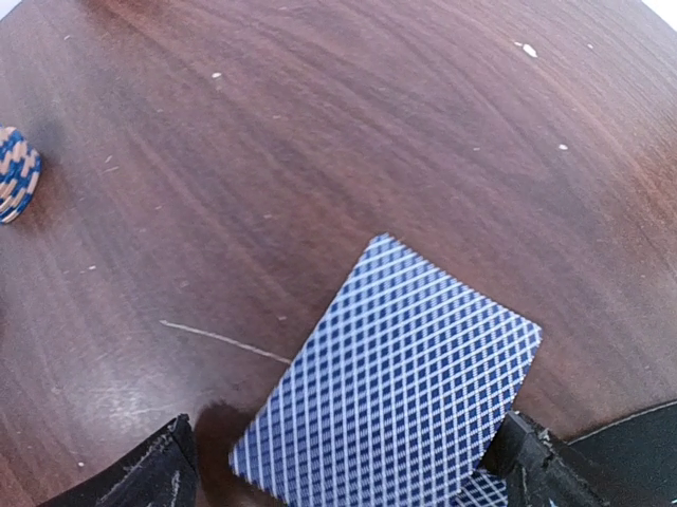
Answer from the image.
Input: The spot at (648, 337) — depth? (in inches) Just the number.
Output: 4.0
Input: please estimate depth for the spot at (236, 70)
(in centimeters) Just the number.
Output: 13.1
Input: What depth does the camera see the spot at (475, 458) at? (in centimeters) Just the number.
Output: 8.6
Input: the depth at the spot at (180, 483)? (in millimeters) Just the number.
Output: 79
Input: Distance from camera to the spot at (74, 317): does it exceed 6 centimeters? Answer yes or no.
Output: yes
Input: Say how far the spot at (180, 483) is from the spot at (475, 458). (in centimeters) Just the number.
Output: 8.4
